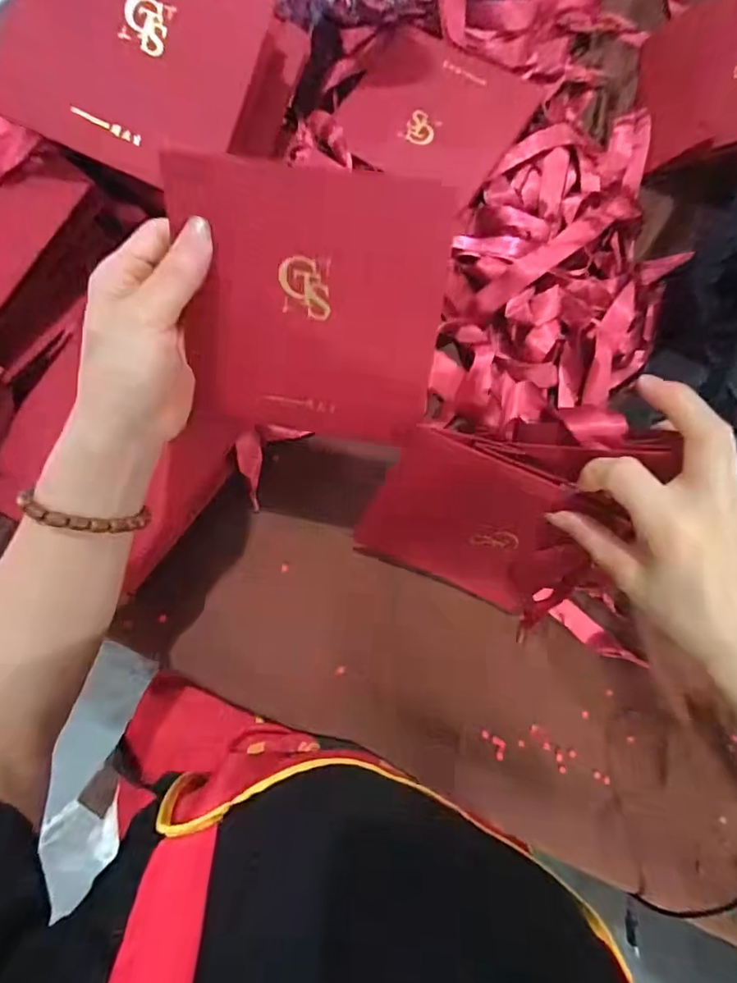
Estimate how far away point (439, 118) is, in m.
0.42
